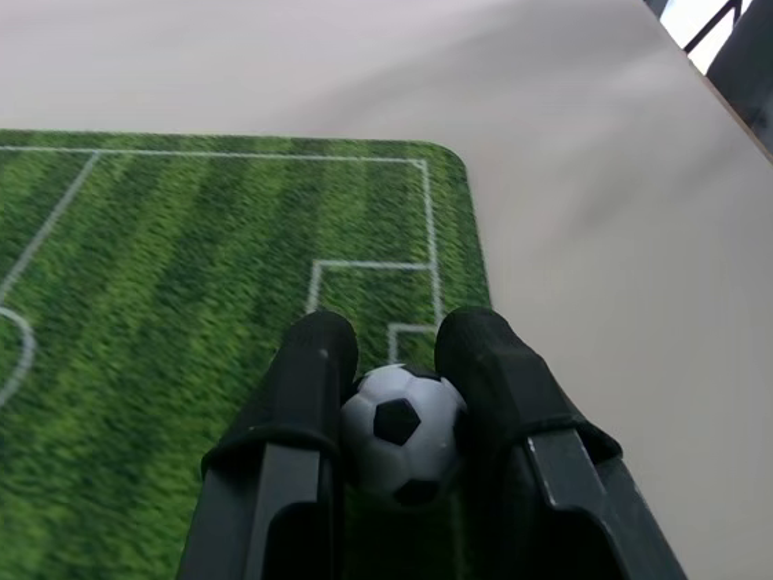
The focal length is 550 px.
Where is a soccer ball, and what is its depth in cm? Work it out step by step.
Position in the image: (400, 431)
Endpoints: (393, 506), (407, 365)
Size in pixels = sqrt((407 - 393)^2 + (506 - 365)^2) = 142 px
Actual size ≈ 2.1 cm
Distance from the camera = focal length * actual size / size in pixels = 550 * 2.1 / 142 = 8.1 cm
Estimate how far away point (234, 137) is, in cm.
18.0
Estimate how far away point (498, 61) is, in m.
0.236
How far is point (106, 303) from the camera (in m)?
0.126
